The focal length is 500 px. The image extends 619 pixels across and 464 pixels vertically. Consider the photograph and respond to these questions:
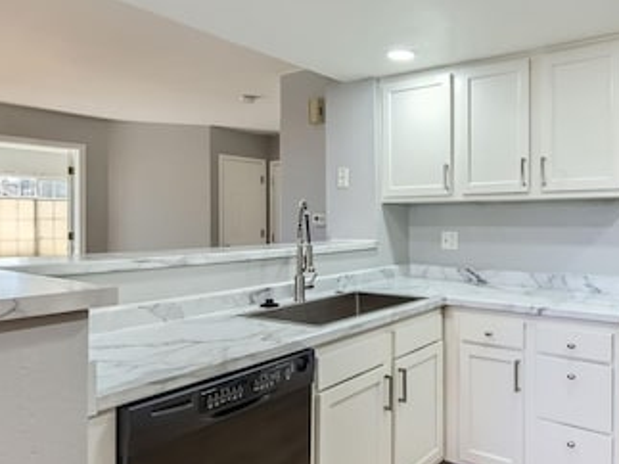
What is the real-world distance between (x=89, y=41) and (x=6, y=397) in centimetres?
296

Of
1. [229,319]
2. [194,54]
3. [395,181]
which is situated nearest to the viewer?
[229,319]

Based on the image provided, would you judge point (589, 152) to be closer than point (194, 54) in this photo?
Yes

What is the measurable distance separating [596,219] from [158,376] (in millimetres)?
2178

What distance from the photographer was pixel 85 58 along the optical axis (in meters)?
3.83

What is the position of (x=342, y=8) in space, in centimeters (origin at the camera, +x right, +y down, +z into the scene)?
(15, -92, 205)

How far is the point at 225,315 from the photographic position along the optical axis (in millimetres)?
2211

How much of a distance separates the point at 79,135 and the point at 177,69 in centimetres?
263

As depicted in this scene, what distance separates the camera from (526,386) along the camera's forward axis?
2.11 m

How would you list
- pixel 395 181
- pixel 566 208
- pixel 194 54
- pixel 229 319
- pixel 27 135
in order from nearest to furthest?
pixel 229 319 < pixel 566 208 < pixel 395 181 < pixel 194 54 < pixel 27 135

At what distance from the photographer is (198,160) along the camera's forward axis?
6.61 metres

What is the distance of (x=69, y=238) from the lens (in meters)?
6.40

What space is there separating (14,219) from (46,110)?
1.27 meters

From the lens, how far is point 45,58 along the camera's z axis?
3.91m

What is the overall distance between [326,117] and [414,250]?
3.50 feet

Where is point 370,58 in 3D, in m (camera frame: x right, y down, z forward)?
(0.35, -0.94, 2.68)

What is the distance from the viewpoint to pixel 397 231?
126 inches

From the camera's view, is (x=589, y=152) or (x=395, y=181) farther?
(x=395, y=181)

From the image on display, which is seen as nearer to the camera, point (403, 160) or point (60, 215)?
point (403, 160)

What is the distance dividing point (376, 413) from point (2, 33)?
3089 mm

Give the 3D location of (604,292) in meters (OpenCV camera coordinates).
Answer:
(1.55, 0.32, 2.33)

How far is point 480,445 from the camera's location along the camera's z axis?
2.29 m

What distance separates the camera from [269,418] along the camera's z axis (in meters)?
1.60
